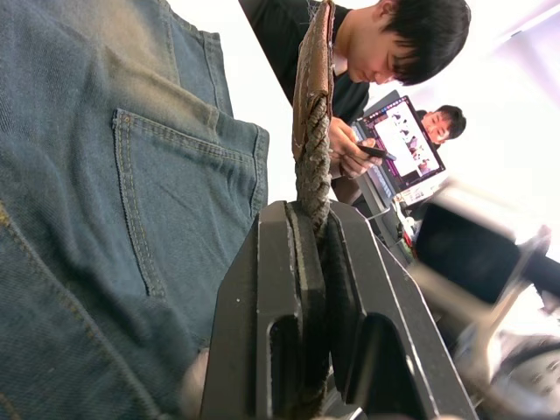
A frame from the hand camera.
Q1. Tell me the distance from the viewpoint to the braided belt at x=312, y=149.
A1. approximately 7.7 cm

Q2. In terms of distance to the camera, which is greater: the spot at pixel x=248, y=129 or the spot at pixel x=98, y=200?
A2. the spot at pixel x=248, y=129

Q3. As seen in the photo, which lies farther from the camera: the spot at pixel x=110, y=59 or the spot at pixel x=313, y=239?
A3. the spot at pixel x=110, y=59

